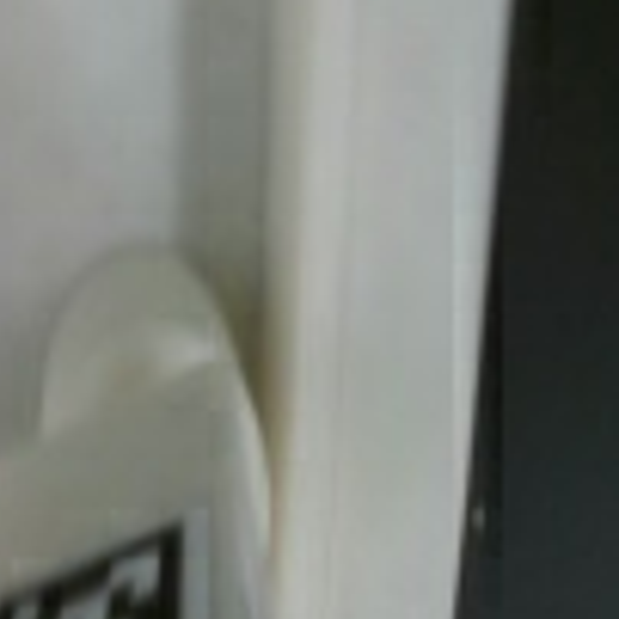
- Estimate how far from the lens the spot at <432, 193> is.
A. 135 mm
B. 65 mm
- A
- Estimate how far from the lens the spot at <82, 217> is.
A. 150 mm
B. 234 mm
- A
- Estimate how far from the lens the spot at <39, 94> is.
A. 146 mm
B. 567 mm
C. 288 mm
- A
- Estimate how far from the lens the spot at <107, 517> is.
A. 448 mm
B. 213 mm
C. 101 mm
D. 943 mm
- C
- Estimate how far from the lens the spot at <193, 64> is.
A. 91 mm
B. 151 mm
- B
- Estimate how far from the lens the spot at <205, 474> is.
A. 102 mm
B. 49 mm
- A
